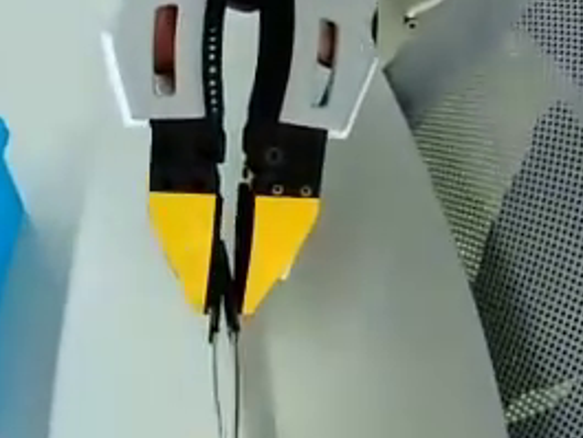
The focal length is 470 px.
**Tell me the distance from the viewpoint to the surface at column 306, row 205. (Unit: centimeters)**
14.5 centimeters.

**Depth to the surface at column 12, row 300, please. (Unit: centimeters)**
16.7 centimeters.

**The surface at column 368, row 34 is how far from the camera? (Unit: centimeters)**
13.4 centimeters.

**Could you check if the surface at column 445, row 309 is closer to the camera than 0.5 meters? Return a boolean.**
True

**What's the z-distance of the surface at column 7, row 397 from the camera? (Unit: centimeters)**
14.3 centimeters.

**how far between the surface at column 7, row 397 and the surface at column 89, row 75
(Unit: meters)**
0.200 meters.

